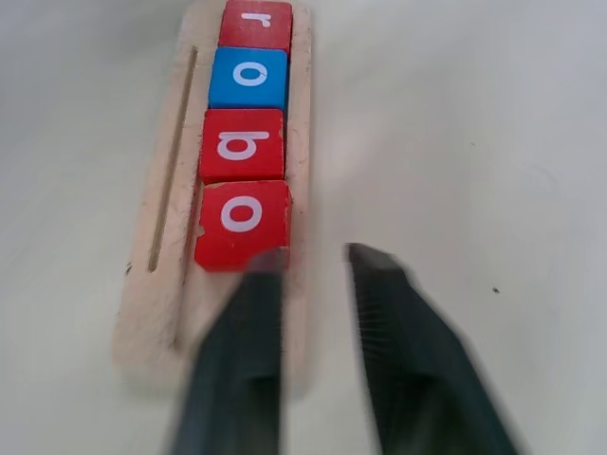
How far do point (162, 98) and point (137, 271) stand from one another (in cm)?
8.2

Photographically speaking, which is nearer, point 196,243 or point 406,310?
point 406,310

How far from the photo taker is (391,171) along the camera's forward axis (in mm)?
152

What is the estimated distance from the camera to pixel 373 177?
0.491 ft

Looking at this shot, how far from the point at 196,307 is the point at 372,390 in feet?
0.206

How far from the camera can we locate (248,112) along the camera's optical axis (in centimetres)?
14.1

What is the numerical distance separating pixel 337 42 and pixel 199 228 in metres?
0.117

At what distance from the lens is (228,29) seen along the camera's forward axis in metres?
0.161

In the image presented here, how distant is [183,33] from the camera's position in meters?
0.170

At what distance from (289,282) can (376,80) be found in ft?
0.344

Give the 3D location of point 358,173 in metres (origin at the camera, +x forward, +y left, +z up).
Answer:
(0.150, -0.024, 0.021)

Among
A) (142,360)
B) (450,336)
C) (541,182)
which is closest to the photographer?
(450,336)

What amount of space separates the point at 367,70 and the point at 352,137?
1.57 inches

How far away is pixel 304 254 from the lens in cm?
13.1

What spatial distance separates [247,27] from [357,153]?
7.4 centimetres

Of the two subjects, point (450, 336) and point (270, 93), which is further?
point (270, 93)

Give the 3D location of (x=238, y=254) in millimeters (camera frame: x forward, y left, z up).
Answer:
(116, 18, -8)

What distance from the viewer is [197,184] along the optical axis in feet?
0.448

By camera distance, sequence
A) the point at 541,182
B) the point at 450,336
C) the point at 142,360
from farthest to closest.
the point at 541,182
the point at 142,360
the point at 450,336

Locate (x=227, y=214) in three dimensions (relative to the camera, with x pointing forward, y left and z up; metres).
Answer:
(0.121, 0.023, 0.004)

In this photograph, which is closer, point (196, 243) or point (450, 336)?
point (450, 336)

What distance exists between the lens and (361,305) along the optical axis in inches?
3.24

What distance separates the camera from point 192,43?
166mm
